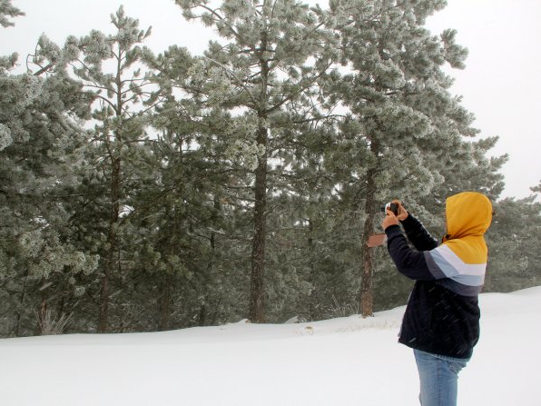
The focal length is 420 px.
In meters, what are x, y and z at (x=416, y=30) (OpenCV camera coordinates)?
(3.97, -4.70, 11.48)

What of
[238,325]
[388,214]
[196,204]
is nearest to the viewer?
[388,214]

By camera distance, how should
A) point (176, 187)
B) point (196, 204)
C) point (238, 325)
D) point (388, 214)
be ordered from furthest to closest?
point (196, 204)
point (176, 187)
point (238, 325)
point (388, 214)

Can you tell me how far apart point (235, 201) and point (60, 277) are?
7.38 metres

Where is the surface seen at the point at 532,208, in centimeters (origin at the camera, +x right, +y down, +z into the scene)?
(1441, 30, 2336)

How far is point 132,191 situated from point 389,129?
931cm

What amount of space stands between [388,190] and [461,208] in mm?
8552

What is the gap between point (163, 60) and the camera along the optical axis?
11.5 metres

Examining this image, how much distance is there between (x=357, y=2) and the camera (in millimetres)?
11063

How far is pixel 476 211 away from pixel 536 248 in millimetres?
31220

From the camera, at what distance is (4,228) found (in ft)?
39.2

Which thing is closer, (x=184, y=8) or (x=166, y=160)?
(x=184, y=8)

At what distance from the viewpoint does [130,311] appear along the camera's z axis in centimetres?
2194

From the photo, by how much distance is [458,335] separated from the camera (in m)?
2.48

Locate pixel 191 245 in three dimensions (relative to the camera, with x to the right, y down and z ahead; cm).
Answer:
(-307, 165, 1601)

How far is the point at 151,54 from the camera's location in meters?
11.6

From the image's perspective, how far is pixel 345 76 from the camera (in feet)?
39.0

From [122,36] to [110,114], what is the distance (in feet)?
7.77

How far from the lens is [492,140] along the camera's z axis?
16.1m

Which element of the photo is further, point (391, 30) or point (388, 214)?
point (391, 30)

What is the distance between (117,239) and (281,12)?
27.7 ft

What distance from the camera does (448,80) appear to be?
12.6 meters

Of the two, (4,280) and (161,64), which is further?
(4,280)
